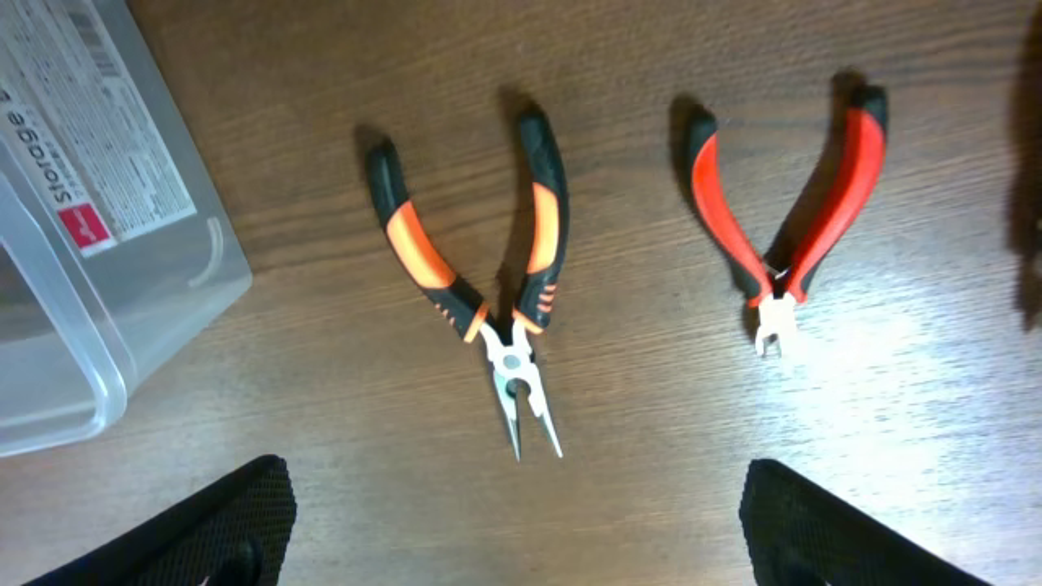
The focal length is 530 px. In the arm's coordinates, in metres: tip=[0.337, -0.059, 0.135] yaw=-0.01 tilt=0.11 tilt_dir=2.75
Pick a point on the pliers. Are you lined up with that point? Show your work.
Pliers: at (461, 303)
Going straight down, the gripper lands at: (550, 258)
Offset right in the picture: about -0.038 m
Offset up in the picture: about -0.022 m
Picture right, in the arm's axes = (cos(yaw), sin(yaw)) = (cos(-0.01), sin(-0.01)) = (1.000, -0.010)
Picture up, in the arm's axes = (-sin(yaw), cos(yaw)) = (0.010, 1.000)
Move = offset right * picture right + offset up * picture up = -0.038 * (1.000, -0.010) + (-0.022) * (0.010, 1.000) = (-0.038, -0.022) m
New position = tip + move = (0.337, -0.059) + (-0.038, -0.022) = (0.299, -0.081) m
Length of the move = sqrt((-0.038)^2 + (-0.022)^2) = 0.044 m
Lined up (within 0.02 m)? 0.044 >= 0.02, so no
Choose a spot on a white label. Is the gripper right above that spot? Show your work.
White label: at (67, 83)
Going straight down, the gripper lands at: (550, 258)
Offset right in the picture: about -0.159 m
Offset up in the picture: about 0.066 m
Picture right, in the arm's axes = (cos(yaw), sin(yaw)) = (cos(-0.01), sin(-0.01)) = (1.000, -0.010)
Picture up, in the arm's axes = (-sin(yaw), cos(yaw)) = (0.010, 1.000)
Move = offset right * picture right + offset up * picture up = -0.159 * (1.000, -0.010) + 0.066 * (0.010, 1.000) = (-0.158, 0.068) m
New position = tip + move = (0.337, -0.059) + (-0.158, 0.068) = (0.179, 0.009) m
Length of the move = sqrt((-0.158)^2 + 0.068^2) = 0.172 m
Lined up (within 0.02 m)? 0.172 >= 0.02, so no
